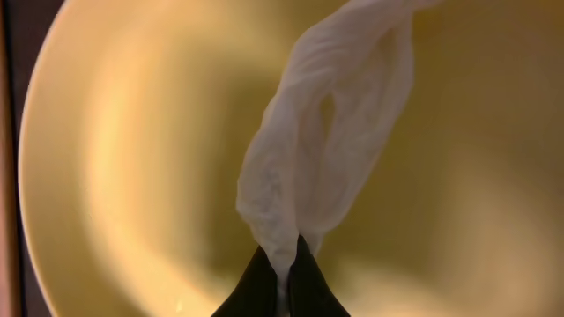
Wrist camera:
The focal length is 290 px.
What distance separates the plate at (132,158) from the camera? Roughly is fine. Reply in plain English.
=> The camera is 105mm from the plate at (132,158).
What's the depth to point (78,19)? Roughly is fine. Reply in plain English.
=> 92mm or so.
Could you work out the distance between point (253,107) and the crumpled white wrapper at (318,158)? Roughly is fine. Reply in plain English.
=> Close to 29mm.
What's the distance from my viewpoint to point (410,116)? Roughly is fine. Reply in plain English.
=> 93mm from the camera.
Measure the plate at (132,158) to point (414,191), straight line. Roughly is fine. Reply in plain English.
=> approx 100mm
